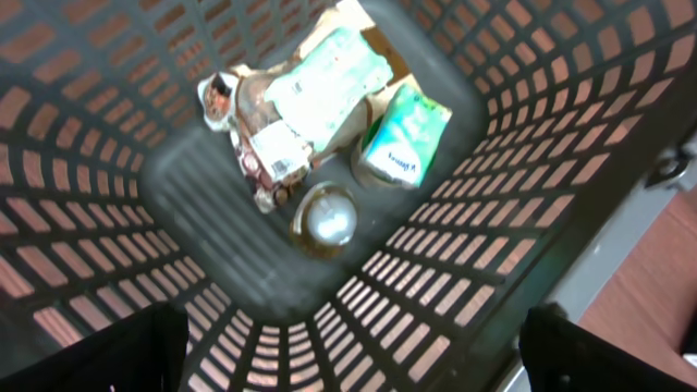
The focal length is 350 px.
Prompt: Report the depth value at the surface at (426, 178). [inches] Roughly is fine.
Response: ~16 in

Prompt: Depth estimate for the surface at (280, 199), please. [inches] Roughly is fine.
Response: ~14 in

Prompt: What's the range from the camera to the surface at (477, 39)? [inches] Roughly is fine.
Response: ~14 in

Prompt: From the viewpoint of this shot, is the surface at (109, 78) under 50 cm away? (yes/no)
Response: yes

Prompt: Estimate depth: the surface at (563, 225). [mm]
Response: ~183 mm

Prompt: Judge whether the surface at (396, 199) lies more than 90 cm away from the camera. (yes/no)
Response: no

